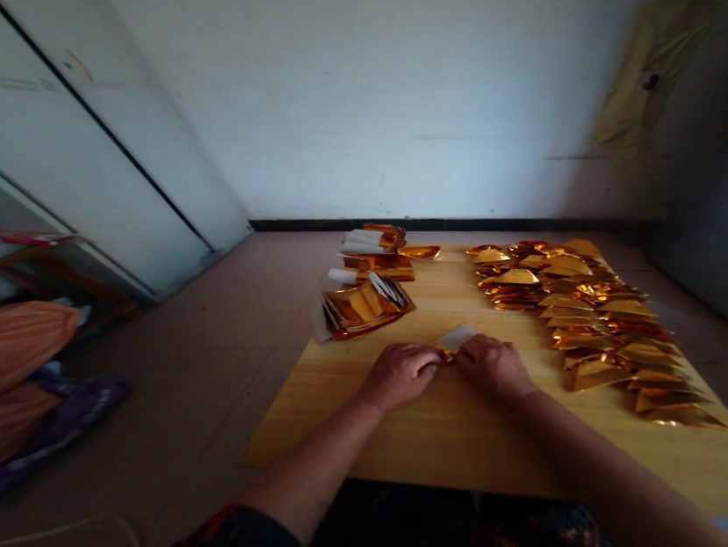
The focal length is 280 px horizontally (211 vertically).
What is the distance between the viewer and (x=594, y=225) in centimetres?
138.4

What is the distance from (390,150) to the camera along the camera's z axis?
56.58 inches

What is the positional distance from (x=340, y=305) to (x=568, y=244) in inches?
22.06

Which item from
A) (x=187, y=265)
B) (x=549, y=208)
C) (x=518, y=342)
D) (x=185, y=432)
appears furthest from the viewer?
(x=187, y=265)

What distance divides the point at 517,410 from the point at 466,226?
64.86 inches

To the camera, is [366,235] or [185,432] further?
[185,432]

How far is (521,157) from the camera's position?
1.285 m

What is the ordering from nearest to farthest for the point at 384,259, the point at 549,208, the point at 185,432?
the point at 384,259 < the point at 185,432 < the point at 549,208

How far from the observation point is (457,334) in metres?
0.462

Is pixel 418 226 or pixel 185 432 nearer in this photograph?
pixel 185 432

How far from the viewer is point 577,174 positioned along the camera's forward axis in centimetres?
124.2

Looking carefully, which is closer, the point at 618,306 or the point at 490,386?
the point at 490,386

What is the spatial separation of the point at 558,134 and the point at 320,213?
4.702 ft

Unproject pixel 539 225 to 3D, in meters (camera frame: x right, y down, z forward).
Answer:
(1.140, -0.411, 1.594)

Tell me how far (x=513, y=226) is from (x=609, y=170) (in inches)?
26.34

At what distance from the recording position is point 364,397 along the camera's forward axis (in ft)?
1.226

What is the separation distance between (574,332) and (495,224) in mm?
1509

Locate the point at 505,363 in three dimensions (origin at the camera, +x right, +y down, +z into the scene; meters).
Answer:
(0.184, 0.158, 0.347)

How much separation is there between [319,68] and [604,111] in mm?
1311

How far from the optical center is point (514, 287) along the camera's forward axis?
0.525 metres

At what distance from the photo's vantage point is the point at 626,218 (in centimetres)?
120.9

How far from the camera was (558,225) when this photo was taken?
5.063ft

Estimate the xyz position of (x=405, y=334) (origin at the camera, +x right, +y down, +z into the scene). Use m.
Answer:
(0.074, 0.140, 0.493)
